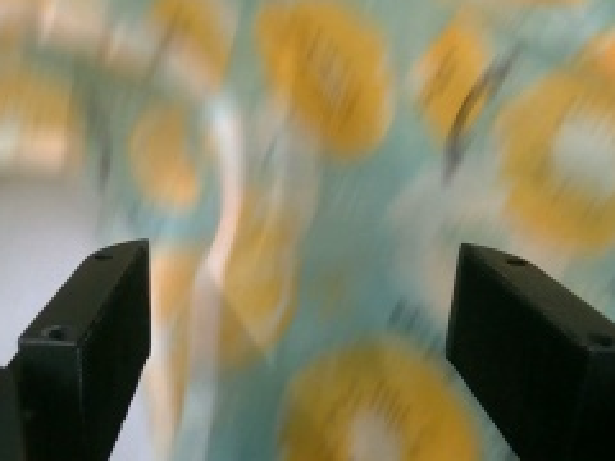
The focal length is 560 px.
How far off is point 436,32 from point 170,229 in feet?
0.354

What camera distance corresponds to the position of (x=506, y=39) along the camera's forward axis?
187 mm

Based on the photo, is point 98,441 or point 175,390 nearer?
point 98,441

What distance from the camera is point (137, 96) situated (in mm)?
171

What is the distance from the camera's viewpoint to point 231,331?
0.470ft

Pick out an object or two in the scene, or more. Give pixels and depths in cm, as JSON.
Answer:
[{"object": "blurred cloth", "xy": [367, 124], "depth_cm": 17.1}]

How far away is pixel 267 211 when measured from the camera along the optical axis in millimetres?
158

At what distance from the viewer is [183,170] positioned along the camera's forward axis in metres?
0.162

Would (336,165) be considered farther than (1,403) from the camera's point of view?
Yes

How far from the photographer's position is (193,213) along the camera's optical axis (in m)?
0.156

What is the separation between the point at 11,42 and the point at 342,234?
0.421ft

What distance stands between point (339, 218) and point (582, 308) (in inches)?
3.34

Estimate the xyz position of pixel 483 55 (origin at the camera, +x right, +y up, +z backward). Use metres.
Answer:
(0.055, 0.056, -0.184)

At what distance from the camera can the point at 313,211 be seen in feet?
0.520

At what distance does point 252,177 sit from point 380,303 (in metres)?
0.051

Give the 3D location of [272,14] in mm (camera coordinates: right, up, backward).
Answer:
(-12, 73, -187)

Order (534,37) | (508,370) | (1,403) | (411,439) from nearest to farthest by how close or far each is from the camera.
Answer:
(1,403)
(508,370)
(411,439)
(534,37)

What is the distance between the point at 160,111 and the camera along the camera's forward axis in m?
0.170
